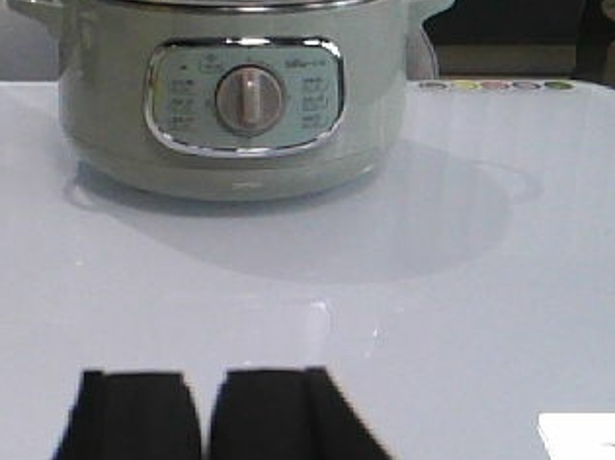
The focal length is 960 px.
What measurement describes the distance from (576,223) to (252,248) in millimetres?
210

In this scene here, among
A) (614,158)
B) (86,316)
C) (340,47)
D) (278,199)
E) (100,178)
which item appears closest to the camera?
(86,316)

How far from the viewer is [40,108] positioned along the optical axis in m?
0.798

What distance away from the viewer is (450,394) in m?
0.448

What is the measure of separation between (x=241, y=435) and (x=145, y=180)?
50.0 cm

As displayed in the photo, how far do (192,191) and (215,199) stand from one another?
16 mm

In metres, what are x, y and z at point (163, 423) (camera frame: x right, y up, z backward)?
(-0.017, -0.022, -0.110)

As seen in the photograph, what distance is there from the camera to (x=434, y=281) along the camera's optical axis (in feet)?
1.811

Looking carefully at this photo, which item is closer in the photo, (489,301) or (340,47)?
(489,301)

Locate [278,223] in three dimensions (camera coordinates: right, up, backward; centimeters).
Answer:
(-1.9, 0.4, -61.3)

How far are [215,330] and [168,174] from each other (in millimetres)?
137

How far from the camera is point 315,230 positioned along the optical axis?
60.4 centimetres

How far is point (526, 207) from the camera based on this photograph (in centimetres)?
65.5

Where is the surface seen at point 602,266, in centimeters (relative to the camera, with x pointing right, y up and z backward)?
(16.8, -2.0, -58.4)

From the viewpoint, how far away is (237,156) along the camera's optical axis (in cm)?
57.6

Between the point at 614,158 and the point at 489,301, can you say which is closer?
the point at 489,301

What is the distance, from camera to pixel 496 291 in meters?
0.547

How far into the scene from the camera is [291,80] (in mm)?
566

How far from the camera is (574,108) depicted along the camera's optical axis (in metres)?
0.851

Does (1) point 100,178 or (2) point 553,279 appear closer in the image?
(2) point 553,279

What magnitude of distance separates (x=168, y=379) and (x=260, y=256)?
1.468 ft

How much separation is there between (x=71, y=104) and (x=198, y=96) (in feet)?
0.360

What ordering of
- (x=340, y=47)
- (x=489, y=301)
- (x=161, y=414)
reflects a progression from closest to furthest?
(x=161, y=414) < (x=489, y=301) < (x=340, y=47)
